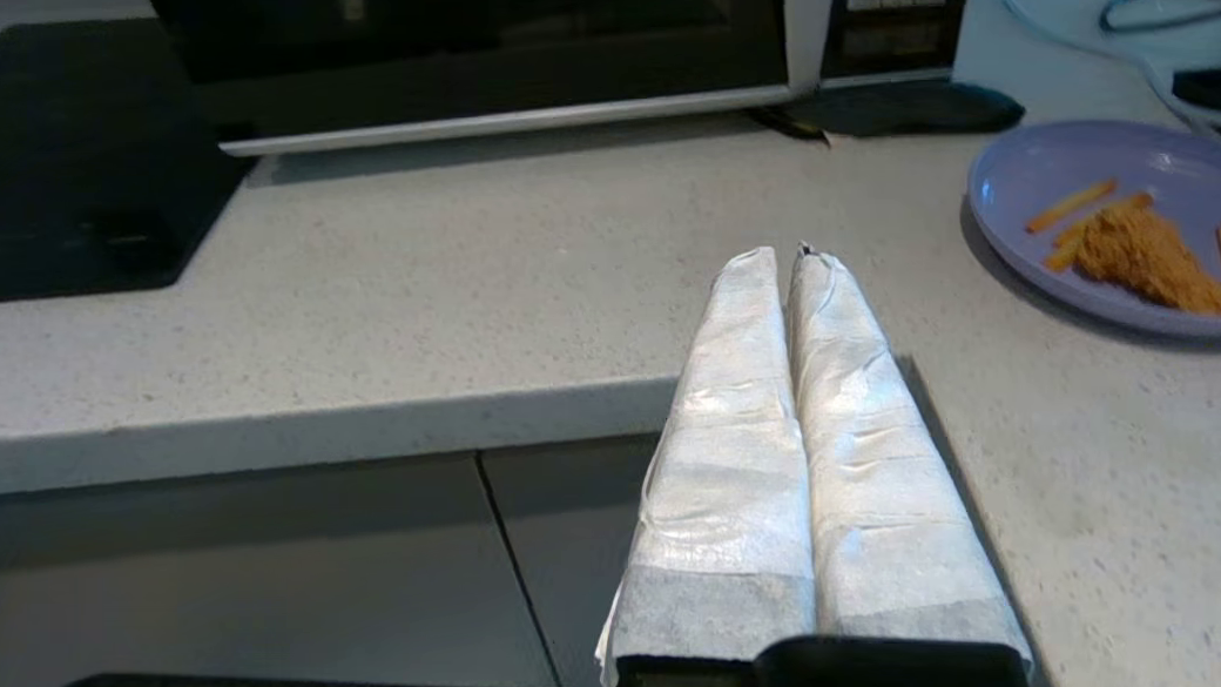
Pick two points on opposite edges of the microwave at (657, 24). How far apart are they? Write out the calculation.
Actual size: about 48.7 cm
Endpoints: (162, 24), (958, 24)
Size in the image = 958 - 162 = 796 px
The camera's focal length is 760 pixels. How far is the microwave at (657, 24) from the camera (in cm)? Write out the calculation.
Depth = focal length * actual size / size in the image = 760 * 48.7 / 796 = 46.5 cm
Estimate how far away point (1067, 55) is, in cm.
62.7
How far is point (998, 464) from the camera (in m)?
0.314
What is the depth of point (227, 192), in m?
0.481
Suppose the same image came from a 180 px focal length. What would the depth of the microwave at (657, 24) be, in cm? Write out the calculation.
Depth = focal length * actual size / size in the image = 180 * 48.7 / 796 = 11.0 cm
